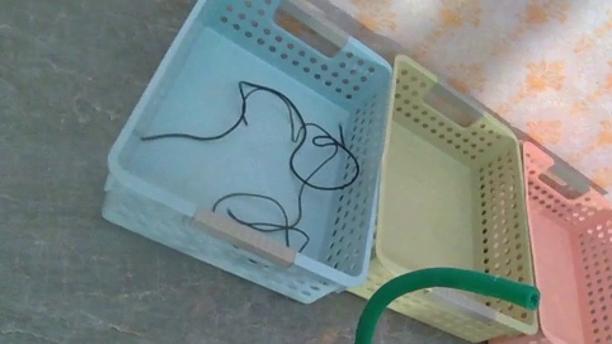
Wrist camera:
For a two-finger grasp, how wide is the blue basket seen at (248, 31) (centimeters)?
Around 21.2 centimeters, I'd say.

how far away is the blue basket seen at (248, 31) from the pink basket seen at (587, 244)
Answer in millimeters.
About 566 millimeters apart.

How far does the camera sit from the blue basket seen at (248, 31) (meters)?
The blue basket seen at (248, 31) sits about 0.539 meters away.

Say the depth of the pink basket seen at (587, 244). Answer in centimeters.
About 75.6 centimeters.

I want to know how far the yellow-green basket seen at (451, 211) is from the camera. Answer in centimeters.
64.3 centimeters, roughly.

